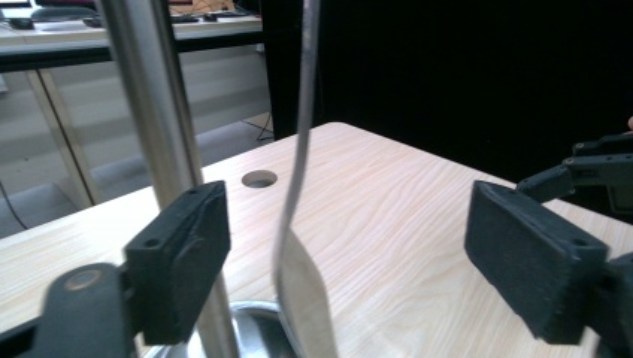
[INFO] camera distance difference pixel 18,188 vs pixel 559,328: 102.2 cm
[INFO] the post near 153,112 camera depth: 10.5 cm
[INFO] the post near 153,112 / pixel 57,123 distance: 133.1 cm
